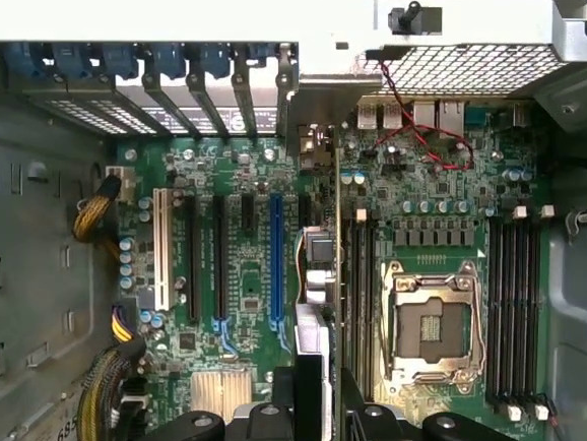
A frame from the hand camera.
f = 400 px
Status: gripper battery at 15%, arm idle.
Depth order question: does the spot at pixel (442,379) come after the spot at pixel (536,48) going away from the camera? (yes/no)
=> yes
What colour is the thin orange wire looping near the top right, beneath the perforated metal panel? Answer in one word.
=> Red
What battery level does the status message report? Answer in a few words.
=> 15% battery
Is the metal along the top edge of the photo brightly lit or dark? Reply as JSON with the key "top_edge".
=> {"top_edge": "brightly lit"}
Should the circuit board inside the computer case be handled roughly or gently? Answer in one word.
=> Gently
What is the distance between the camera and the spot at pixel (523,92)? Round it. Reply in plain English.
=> Its depth is about 10 inches.
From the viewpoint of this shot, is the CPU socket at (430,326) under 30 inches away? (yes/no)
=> yes
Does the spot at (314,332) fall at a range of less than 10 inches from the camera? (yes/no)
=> yes
